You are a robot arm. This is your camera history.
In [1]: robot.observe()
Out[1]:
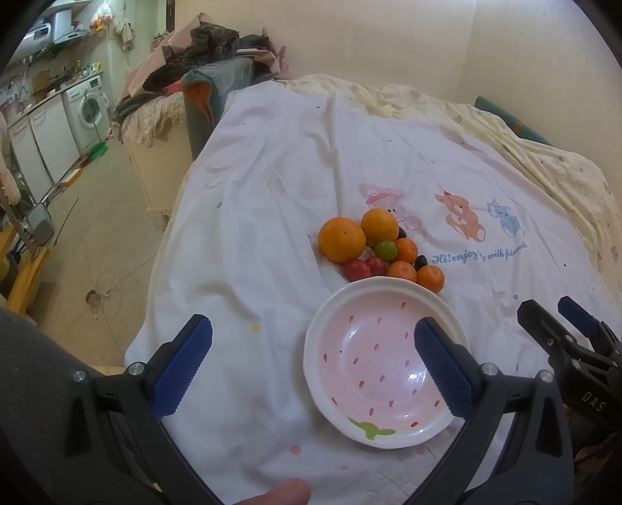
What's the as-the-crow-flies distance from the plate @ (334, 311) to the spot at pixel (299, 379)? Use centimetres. ~8 centimeters
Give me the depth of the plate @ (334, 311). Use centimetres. ~25 centimeters
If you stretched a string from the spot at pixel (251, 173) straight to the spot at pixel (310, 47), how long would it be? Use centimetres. ~132 centimeters
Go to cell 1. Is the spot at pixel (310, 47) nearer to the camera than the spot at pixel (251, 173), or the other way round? The spot at pixel (251, 173)
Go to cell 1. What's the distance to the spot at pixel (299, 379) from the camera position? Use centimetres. ~20 centimeters
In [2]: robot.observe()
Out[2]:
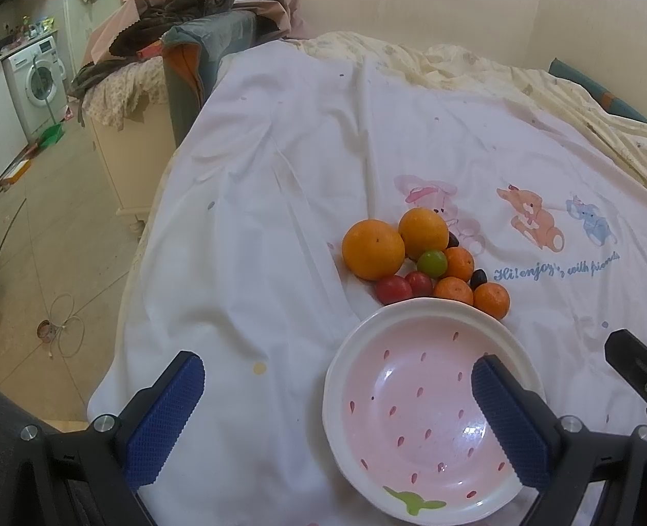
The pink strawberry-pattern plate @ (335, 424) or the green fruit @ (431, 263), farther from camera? The green fruit
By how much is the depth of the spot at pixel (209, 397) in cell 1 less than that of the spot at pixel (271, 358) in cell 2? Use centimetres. 6 centimeters
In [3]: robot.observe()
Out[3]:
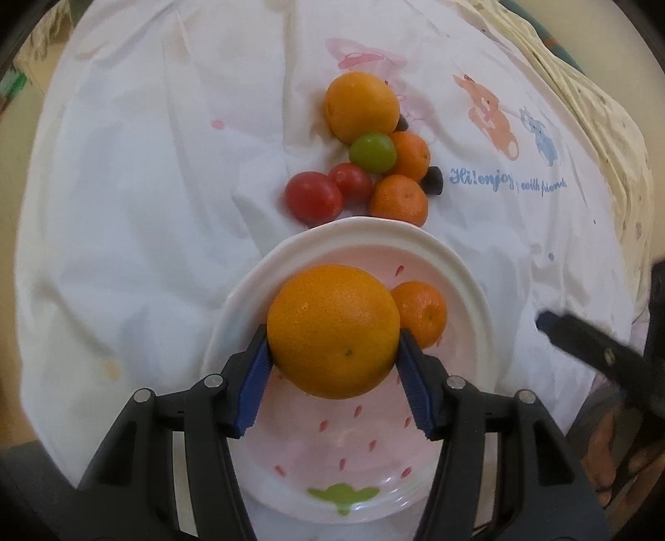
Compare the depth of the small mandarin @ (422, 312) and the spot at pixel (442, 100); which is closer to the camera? The small mandarin @ (422, 312)
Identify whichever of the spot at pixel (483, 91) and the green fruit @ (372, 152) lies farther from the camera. The spot at pixel (483, 91)
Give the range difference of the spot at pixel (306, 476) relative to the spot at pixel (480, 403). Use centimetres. ~6 centimeters
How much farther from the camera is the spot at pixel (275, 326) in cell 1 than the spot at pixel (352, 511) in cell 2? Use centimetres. 7 centimeters
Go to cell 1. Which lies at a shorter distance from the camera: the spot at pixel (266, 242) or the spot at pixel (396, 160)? The spot at pixel (266, 242)
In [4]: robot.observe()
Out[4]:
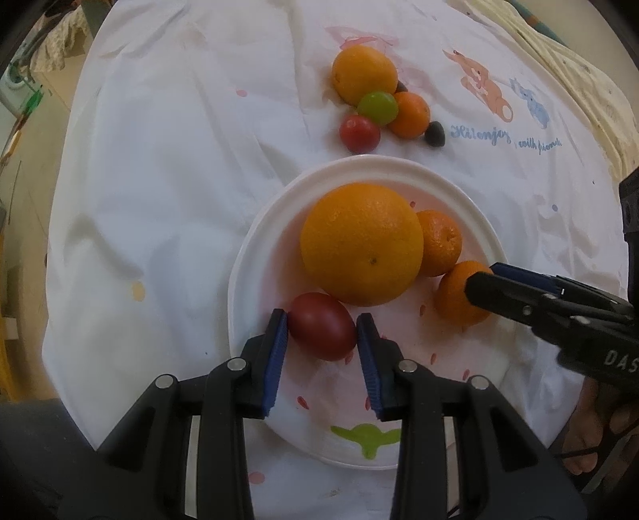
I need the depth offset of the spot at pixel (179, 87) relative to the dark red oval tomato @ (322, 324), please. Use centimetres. ~3 centimeters
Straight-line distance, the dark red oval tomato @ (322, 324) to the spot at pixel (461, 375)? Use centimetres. ~12 centimeters
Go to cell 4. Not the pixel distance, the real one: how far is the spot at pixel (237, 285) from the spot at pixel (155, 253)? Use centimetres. ~5 centimeters
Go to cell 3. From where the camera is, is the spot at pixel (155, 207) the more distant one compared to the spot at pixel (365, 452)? No
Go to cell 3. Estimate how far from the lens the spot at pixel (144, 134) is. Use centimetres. ~12 centimeters
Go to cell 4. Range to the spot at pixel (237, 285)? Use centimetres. ~11 centimeters
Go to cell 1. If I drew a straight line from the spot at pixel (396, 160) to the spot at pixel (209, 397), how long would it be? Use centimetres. ~57 centimeters
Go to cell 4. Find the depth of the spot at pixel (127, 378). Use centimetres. ~9 centimeters
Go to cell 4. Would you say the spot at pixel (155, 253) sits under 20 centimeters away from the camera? Yes
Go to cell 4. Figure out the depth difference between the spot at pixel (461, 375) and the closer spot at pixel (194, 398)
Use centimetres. ~8 centimeters
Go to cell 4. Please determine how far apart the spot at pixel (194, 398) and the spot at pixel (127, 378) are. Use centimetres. ~7 centimeters
